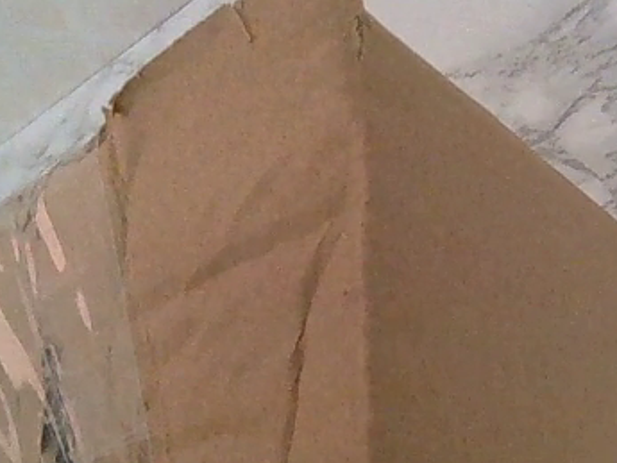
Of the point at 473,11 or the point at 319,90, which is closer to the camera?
the point at 319,90

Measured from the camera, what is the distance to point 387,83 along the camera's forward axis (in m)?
0.092

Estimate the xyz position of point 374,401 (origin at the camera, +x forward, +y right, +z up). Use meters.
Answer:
(0.072, 0.007, -0.018)

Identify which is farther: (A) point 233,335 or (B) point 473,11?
(B) point 473,11

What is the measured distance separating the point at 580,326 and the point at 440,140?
0.045m

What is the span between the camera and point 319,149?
0.280 ft

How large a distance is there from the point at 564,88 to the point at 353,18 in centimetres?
17.5

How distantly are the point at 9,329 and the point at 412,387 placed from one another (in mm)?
87

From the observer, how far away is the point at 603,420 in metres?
0.113

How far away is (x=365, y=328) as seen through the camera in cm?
7.5

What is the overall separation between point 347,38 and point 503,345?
46 mm

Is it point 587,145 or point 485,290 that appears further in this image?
point 587,145

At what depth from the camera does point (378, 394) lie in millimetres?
73

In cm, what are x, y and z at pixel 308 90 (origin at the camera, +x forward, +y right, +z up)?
(8.9, 0.0, 1.7)

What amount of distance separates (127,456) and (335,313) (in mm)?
41

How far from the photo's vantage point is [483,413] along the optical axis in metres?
0.086

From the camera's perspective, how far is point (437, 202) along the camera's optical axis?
93 mm

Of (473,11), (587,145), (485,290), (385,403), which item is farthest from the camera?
(473,11)

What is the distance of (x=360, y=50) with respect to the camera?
0.089 metres

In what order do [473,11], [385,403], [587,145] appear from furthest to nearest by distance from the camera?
[473,11], [587,145], [385,403]

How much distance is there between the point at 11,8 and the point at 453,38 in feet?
0.831

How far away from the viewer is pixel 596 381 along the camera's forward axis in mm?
116

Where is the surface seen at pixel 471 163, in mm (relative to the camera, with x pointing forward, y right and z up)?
(105, 24, 10)
